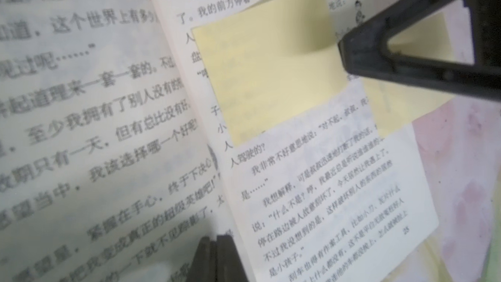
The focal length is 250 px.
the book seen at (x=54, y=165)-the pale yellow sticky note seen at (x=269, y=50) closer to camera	book
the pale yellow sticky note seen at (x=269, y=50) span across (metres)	0.052
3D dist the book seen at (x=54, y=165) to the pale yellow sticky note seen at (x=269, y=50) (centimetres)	9.1
